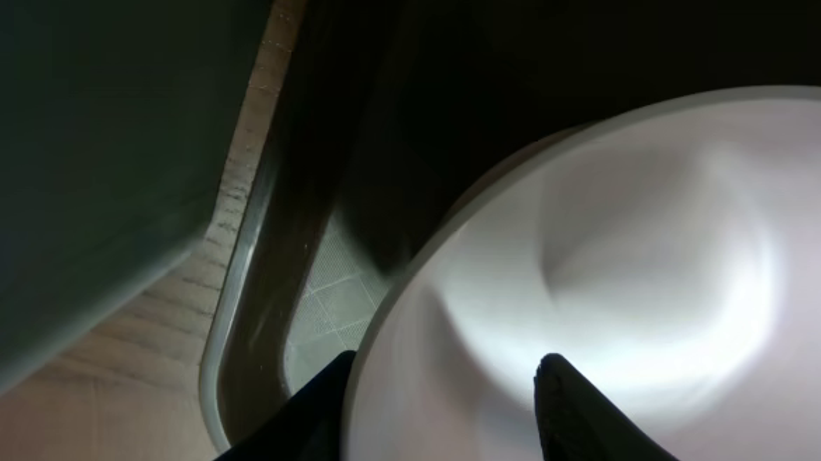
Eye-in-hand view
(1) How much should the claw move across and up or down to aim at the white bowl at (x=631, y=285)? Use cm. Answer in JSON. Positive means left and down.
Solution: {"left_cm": -4.3, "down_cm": -1.0}
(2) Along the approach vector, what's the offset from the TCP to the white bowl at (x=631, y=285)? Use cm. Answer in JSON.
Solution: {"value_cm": 1.9}
